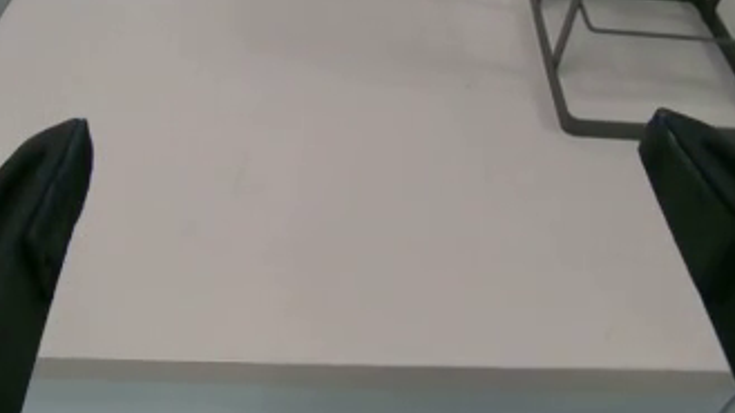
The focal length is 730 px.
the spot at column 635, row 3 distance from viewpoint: 504 millimeters
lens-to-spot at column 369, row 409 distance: 340 millimeters
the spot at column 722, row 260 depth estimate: 109 millimeters
